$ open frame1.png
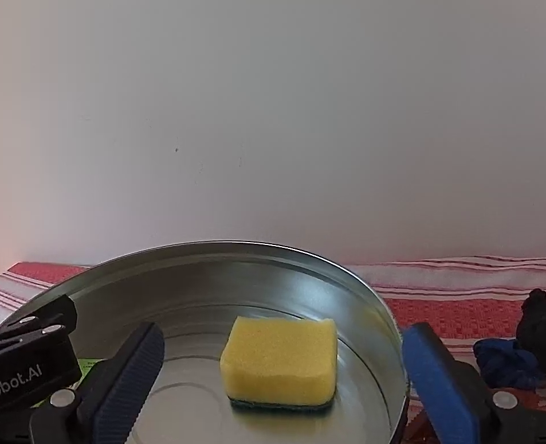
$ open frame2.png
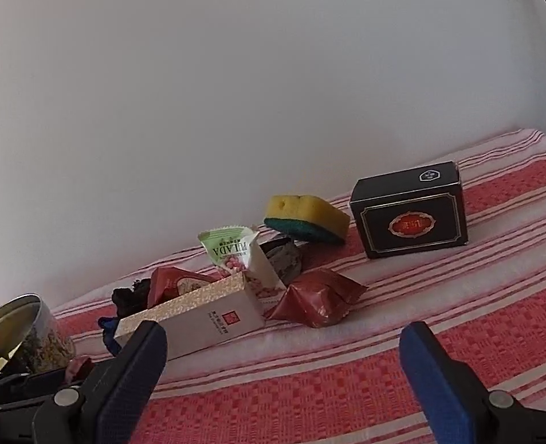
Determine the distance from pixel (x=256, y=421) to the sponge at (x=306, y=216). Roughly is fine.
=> Approx. 17cm
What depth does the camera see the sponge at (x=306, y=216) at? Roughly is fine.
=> Approx. 30cm
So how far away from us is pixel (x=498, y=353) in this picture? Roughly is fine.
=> Approx. 16cm
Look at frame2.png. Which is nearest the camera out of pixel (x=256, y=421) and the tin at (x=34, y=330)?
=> Pixel (x=256, y=421)
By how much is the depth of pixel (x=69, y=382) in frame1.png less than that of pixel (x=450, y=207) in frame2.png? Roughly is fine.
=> 15cm
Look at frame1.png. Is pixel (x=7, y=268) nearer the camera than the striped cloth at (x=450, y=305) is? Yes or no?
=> No
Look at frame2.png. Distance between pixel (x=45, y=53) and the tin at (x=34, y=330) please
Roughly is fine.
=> Approx. 33cm
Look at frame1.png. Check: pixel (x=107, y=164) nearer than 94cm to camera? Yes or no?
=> Yes
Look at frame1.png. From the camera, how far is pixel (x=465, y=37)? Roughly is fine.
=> Approx. 25cm
